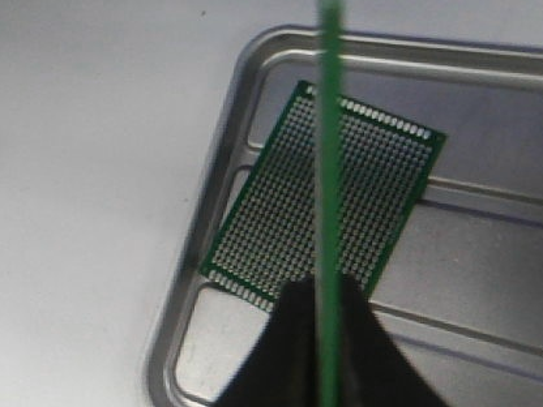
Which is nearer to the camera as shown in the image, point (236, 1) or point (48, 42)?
point (236, 1)

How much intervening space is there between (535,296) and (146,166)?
153mm

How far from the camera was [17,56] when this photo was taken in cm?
30.3

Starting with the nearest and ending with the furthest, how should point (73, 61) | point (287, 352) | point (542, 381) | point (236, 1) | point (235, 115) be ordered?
1. point (287, 352)
2. point (542, 381)
3. point (235, 115)
4. point (236, 1)
5. point (73, 61)

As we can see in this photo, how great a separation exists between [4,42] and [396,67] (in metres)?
0.19

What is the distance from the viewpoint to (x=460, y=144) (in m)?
0.21

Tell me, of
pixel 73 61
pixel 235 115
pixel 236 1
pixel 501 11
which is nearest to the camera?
pixel 501 11

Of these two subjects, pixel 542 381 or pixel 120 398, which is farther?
pixel 120 398

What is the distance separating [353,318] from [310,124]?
146 millimetres

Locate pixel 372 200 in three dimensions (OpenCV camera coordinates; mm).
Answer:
(35, -1, 219)

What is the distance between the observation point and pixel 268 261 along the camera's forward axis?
22.9 cm

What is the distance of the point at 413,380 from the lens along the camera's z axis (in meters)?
0.08

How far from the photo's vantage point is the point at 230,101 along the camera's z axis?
24.5cm

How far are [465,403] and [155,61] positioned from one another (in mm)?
179

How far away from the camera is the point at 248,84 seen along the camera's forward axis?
24.7cm

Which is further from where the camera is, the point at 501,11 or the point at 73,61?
the point at 73,61

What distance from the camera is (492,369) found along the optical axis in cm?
19.3

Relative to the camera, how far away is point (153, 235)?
0.25m

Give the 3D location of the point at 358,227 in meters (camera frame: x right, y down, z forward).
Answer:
(0.030, 0.008, 0.219)

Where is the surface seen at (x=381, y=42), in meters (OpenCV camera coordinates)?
(0.040, -0.058, 0.227)

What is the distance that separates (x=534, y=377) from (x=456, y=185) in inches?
2.45

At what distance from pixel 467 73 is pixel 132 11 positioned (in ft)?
0.50

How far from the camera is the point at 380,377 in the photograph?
8.2cm
